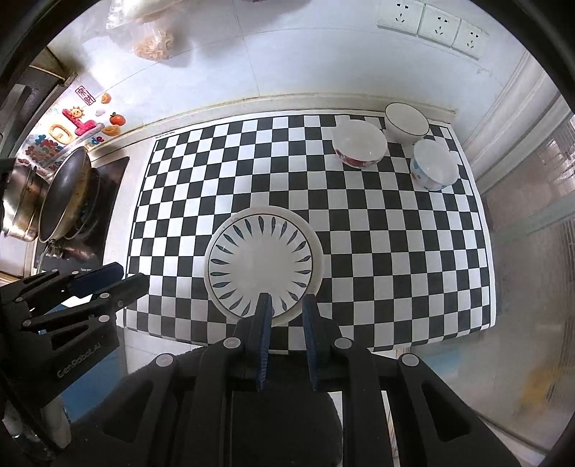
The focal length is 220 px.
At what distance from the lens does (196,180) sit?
464 mm

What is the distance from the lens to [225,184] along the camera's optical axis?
0.453 meters

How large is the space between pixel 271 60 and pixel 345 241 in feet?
1.388

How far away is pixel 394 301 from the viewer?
14.34 inches

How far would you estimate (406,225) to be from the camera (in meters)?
0.391

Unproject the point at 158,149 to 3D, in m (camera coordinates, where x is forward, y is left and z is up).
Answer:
(0.506, 0.359, 0.260)

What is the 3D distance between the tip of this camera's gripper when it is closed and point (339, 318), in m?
0.270

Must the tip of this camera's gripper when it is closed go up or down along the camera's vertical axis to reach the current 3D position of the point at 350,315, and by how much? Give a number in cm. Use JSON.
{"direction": "down", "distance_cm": 9.1}

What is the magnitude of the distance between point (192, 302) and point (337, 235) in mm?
312

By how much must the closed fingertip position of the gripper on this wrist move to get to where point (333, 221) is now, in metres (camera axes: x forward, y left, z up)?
(0.280, -0.086, 0.076)

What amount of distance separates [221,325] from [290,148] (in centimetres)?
39.7

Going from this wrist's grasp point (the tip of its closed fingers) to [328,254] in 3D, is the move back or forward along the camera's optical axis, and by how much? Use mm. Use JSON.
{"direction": "forward", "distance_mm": 266}

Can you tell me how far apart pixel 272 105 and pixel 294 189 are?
26.0cm

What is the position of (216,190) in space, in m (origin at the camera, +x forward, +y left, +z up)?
(0.452, 0.150, 0.113)

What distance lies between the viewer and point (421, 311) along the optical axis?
13.82 inches

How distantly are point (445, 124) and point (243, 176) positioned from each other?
0.584 m

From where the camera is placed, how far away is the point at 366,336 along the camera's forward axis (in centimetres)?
35.2

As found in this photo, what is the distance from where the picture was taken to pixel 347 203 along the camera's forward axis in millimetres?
416

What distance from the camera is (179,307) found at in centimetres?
40.2

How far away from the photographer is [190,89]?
42.3 centimetres

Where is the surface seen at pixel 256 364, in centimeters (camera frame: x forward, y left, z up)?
(6.9, 1.0, -4.3)

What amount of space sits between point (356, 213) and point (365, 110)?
30.5 cm
